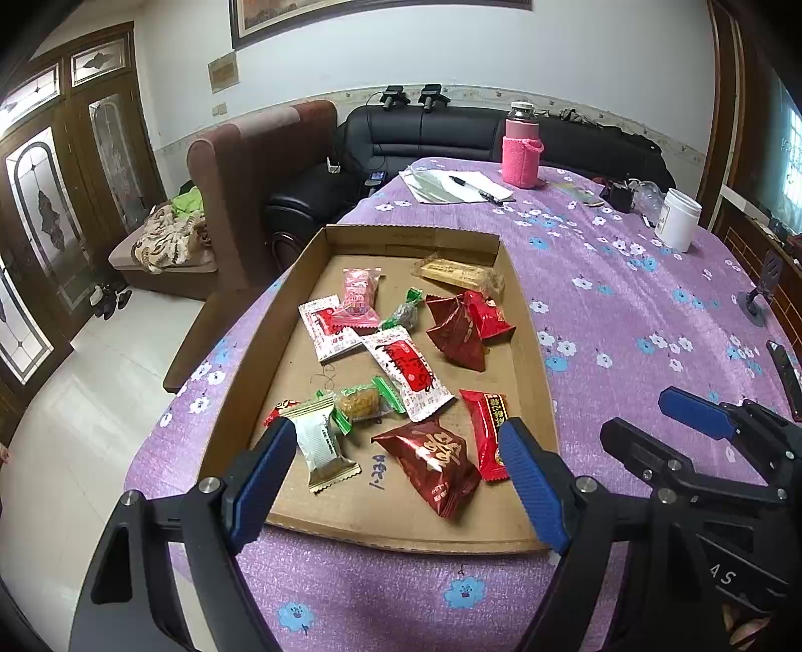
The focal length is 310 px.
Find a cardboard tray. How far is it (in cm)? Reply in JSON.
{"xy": [279, 367], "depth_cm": 24.0}
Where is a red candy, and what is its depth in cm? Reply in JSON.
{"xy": [488, 408], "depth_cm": 19.2}
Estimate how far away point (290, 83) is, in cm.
141.7
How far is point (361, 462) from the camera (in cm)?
18.6
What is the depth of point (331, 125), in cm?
148.8
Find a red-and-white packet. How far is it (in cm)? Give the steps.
Pixel: (421, 390)
Endpoints: (391, 379), (424, 358)
Span in the image = √((424 - 391)² + (379 - 358)²) = 39 px
Real span ≈ 2.8 cm
Distance = focal length × real span / span in the image = 310 × 2.8 / 39 = 22.3 cm
